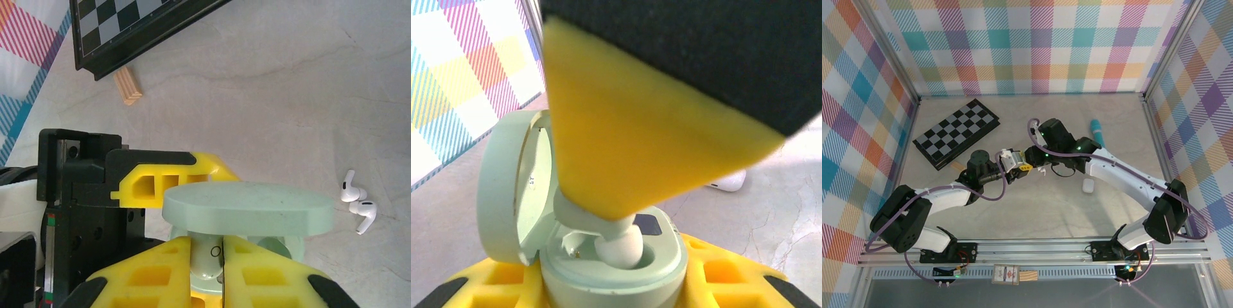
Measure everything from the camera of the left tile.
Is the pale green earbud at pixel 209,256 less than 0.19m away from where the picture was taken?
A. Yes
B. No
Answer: A
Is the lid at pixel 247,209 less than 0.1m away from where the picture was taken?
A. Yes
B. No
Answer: A
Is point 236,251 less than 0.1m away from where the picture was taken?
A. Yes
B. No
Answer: A
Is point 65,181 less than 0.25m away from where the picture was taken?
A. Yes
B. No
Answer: A
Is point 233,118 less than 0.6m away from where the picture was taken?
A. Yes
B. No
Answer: A
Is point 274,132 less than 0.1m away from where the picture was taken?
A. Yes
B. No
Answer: B
